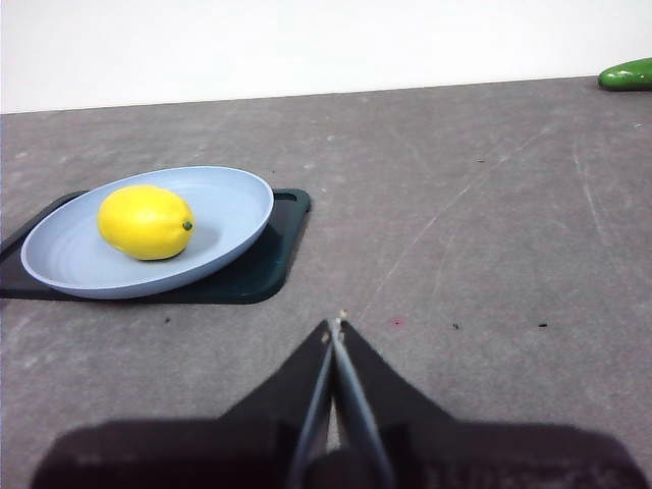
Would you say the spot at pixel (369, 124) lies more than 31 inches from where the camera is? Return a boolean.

false

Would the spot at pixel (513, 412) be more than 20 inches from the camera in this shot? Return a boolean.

false

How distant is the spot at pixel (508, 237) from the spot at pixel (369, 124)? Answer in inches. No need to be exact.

12 inches

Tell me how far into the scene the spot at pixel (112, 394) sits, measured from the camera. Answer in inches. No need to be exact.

11 inches

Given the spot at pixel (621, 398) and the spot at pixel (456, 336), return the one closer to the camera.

the spot at pixel (621, 398)

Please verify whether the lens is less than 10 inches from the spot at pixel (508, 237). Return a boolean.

false

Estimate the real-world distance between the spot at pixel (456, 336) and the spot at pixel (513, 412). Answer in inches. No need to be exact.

2 inches

